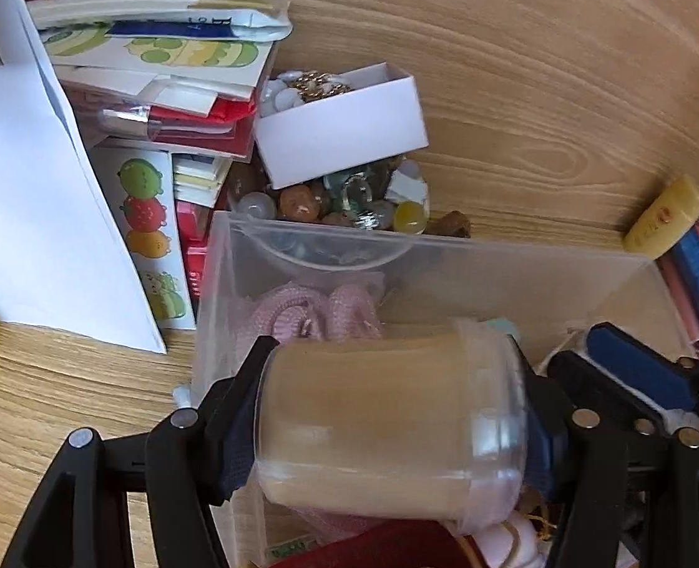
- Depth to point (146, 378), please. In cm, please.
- 16.7 centimeters or so.
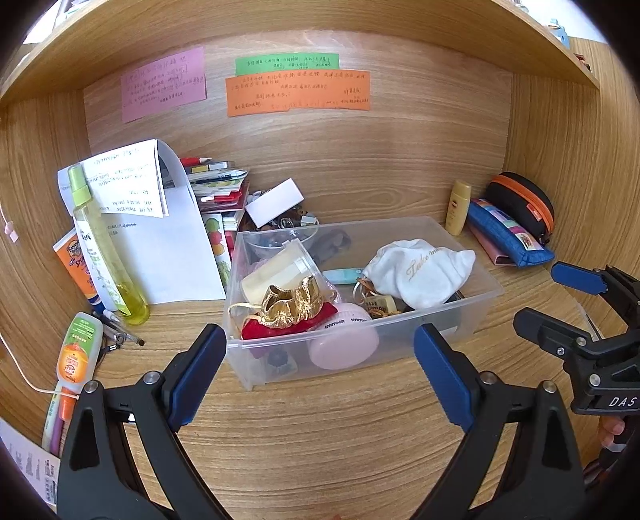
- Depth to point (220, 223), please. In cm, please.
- 25.9 centimeters or so.
